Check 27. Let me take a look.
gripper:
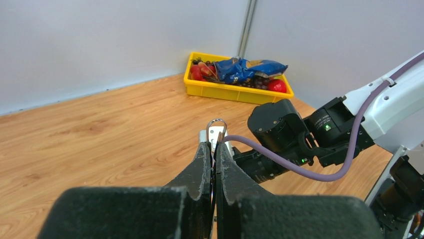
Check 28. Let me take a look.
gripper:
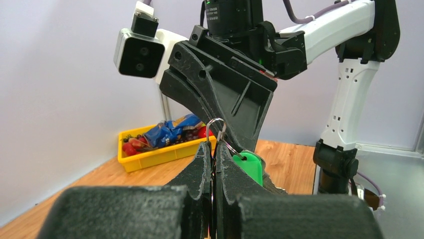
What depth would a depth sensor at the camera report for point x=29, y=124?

0.613 m.

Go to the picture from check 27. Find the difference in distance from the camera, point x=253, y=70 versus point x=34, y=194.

0.328 m.

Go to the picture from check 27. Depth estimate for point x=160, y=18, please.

0.706 m.

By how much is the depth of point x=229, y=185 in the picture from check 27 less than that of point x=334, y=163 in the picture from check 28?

0.410 m.

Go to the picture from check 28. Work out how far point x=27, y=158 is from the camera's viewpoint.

0.614 m.

